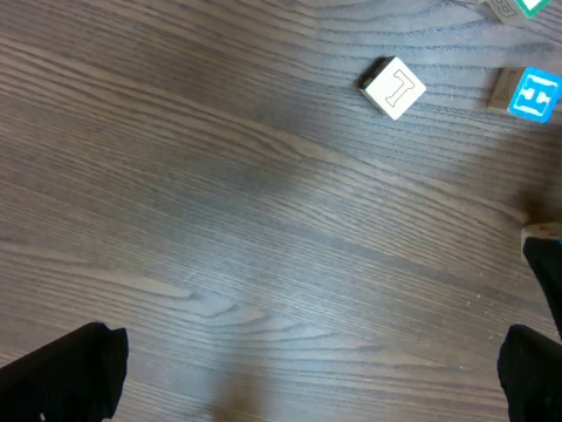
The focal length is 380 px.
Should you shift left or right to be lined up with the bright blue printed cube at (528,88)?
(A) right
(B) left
A
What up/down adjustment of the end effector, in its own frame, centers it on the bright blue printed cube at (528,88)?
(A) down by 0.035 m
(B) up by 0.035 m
B
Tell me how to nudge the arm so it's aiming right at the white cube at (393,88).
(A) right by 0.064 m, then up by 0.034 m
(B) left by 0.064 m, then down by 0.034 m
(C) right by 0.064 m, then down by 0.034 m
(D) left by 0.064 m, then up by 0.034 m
A
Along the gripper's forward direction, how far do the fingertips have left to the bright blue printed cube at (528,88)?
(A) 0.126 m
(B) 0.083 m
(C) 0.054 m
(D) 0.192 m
D
